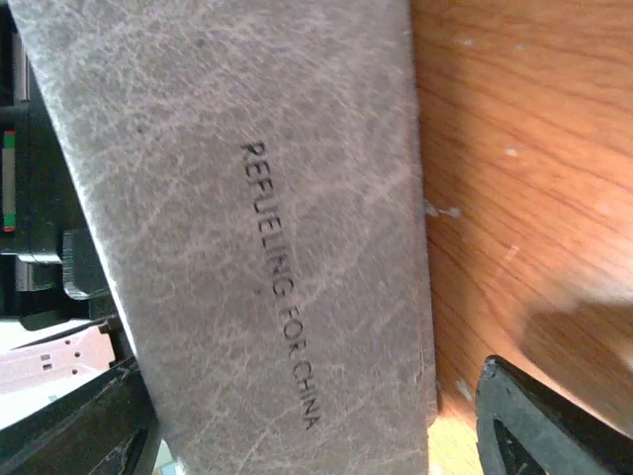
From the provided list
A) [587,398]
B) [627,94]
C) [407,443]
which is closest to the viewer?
[627,94]

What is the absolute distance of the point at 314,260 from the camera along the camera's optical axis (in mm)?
84

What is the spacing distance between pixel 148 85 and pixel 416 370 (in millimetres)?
90

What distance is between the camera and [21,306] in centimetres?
11.5

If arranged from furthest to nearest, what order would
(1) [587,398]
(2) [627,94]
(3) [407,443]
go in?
(3) [407,443]
(1) [587,398]
(2) [627,94]

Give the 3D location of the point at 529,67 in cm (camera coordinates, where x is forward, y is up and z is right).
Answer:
(7.5, 3.3, 4.2)

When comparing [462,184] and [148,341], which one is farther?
[462,184]

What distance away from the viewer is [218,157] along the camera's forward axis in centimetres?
7.3

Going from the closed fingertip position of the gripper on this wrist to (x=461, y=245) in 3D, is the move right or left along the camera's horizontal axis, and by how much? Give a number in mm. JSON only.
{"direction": "right", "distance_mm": 38}

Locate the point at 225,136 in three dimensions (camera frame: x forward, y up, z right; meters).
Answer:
(0.073, 0.019, -0.017)

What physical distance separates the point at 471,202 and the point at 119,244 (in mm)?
81

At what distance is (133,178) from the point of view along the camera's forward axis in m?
0.070

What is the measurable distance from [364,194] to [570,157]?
0.132 feet

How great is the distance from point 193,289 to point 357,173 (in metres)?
0.041

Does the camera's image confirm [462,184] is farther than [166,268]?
Yes

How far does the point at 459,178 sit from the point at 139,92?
76 mm

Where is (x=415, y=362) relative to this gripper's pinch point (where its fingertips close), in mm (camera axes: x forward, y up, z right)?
(5, -1, 25)

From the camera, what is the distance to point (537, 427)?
6.9cm

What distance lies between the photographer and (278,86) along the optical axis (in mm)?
74

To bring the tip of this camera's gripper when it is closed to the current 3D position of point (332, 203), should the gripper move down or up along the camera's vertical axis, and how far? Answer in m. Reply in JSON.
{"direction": "up", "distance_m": 0.039}

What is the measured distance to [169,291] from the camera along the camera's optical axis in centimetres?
7.6

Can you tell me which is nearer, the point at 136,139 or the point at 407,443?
the point at 136,139

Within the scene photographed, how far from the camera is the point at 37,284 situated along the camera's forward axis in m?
0.119

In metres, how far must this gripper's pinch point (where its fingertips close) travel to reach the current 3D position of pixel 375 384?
0.015

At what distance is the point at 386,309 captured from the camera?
0.305 feet

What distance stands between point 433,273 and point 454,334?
2.0 cm

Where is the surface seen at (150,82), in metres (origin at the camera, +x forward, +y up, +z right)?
(0.067, 0.027, -0.029)
